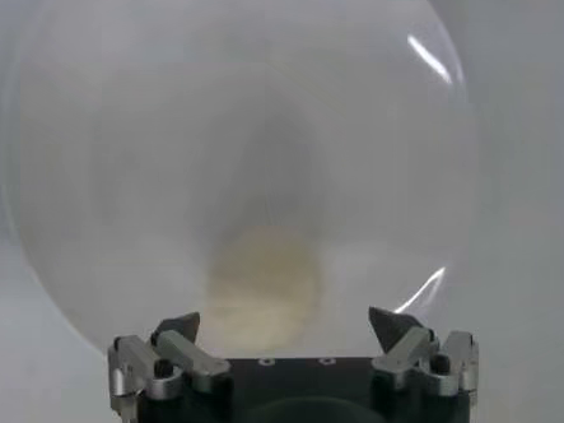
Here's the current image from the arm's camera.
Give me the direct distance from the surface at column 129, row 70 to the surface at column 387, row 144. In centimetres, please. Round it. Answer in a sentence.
Measured in 3D, the distance from the surface at column 129, row 70 to the surface at column 387, row 144 is 18cm.
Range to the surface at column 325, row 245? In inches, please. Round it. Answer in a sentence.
The depth of the surface at column 325, row 245 is 12in.
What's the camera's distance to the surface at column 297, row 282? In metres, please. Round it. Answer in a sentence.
Along the camera's viewing axis, the surface at column 297, row 282 is 0.30m out.
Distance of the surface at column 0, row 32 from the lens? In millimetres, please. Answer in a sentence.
From the viewpoint of this photo, the surface at column 0, row 32 is 243mm away.
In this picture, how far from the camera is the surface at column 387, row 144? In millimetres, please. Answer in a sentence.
Looking through the camera, the surface at column 387, row 144 is about 308mm away.
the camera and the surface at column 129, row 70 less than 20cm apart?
no
